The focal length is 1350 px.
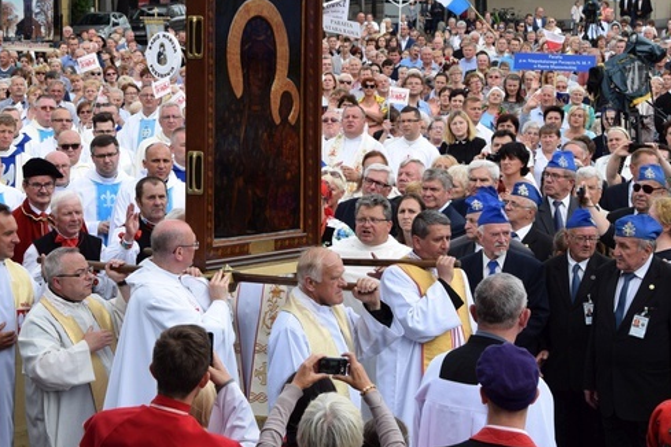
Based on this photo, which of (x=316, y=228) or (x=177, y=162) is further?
(x=177, y=162)

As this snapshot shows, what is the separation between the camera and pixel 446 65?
67.3 ft

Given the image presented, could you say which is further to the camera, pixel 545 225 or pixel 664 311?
pixel 545 225

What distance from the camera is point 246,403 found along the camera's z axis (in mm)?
5827

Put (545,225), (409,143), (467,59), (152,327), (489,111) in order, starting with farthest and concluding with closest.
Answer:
1. (467,59)
2. (489,111)
3. (409,143)
4. (545,225)
5. (152,327)

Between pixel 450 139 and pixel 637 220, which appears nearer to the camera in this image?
pixel 637 220

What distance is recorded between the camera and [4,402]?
7344mm

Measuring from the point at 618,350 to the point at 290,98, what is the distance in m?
2.42

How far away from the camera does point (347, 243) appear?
829 centimetres

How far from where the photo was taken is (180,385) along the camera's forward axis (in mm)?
5105

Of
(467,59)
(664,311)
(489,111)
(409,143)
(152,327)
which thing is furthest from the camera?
(467,59)

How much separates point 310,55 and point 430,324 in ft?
4.98

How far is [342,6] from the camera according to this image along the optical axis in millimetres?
18692

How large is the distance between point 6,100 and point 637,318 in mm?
10645

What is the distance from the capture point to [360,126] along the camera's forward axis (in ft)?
41.2

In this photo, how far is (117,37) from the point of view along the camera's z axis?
27.6 meters

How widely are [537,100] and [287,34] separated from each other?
8941 mm

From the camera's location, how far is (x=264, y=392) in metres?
7.21

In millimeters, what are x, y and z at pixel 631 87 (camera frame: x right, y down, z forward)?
(3089, -1424, 14107)

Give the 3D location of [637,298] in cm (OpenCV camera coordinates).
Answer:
(167, 41, 752)

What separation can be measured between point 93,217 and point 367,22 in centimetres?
1932

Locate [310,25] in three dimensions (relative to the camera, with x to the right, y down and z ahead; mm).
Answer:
(-122, -983, 6677)

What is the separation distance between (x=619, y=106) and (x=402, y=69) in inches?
186
